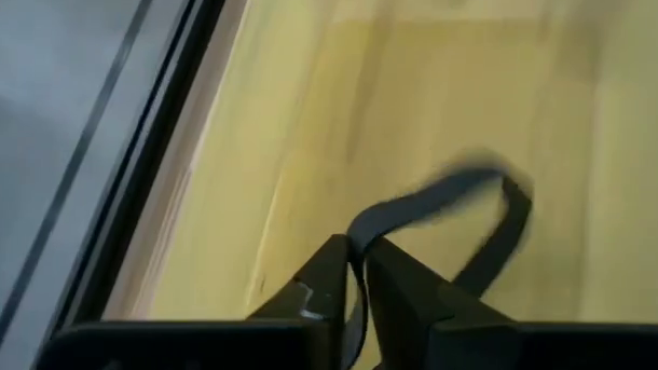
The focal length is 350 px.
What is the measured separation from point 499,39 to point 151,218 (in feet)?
0.804

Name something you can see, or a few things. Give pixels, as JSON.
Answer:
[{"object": "black band", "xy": [456, 215]}]

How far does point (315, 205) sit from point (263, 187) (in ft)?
0.113

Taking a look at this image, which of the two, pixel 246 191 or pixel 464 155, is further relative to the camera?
pixel 246 191

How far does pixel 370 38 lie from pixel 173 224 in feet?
0.580

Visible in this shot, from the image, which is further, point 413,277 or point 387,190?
point 387,190

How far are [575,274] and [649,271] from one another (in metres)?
0.030

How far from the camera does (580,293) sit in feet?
0.523

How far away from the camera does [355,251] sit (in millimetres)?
102

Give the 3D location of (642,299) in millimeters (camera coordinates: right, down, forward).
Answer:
(140, 51, 153)

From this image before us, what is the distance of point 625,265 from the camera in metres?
0.159

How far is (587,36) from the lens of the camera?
0.623ft

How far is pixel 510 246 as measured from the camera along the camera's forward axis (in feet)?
0.563

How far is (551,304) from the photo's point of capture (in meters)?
0.160

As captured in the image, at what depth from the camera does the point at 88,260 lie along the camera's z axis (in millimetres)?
230

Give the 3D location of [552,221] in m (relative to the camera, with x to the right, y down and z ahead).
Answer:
(0.110, 0.018, 0.170)

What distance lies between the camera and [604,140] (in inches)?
6.88
